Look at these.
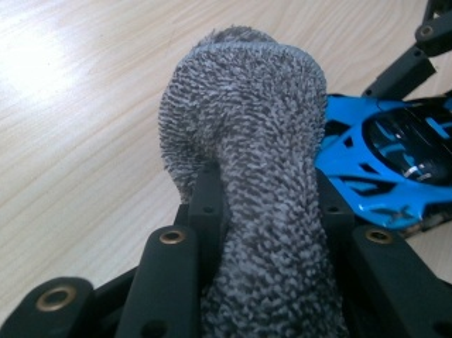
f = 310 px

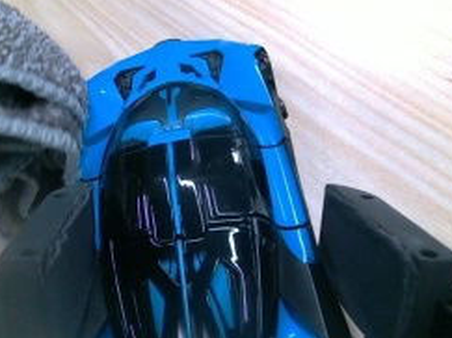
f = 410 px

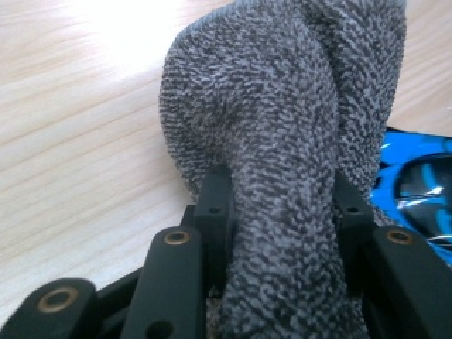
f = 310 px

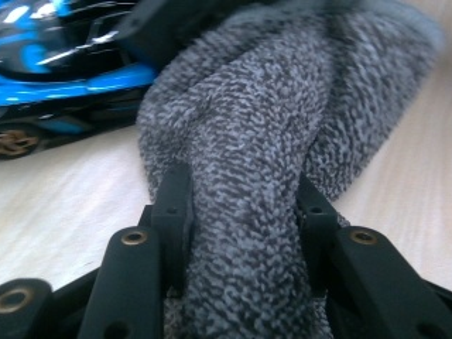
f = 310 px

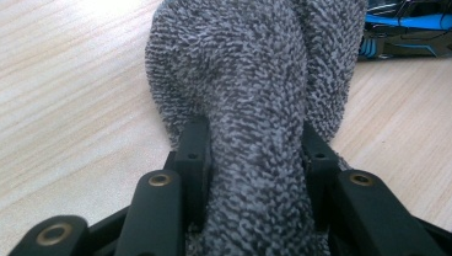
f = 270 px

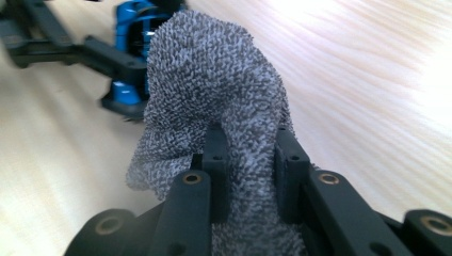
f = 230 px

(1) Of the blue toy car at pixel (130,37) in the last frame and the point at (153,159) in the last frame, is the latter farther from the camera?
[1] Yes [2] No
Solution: [2] No
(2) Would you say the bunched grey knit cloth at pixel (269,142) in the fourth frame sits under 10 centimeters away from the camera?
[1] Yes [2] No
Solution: [1] Yes
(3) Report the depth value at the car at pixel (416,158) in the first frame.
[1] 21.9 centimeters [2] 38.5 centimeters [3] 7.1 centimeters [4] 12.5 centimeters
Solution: [4] 12.5 centimeters
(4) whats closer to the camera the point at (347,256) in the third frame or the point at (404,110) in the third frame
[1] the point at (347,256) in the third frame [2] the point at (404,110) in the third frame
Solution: [1] the point at (347,256) in the third frame
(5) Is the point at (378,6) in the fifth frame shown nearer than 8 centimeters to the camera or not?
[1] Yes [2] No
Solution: [2] No
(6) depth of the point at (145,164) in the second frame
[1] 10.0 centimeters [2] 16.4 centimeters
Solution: [1] 10.0 centimeters
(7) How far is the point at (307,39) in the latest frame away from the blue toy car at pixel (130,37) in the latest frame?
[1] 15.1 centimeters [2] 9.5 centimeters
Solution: [1] 15.1 centimeters
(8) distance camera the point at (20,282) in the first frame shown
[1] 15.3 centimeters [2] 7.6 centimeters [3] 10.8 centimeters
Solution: [1] 15.3 centimeters
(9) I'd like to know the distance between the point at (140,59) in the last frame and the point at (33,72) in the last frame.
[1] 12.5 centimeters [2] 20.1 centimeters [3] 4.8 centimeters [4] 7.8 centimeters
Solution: [1] 12.5 centimeters
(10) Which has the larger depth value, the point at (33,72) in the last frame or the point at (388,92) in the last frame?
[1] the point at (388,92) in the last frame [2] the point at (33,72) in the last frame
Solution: [2] the point at (33,72) in the last frame
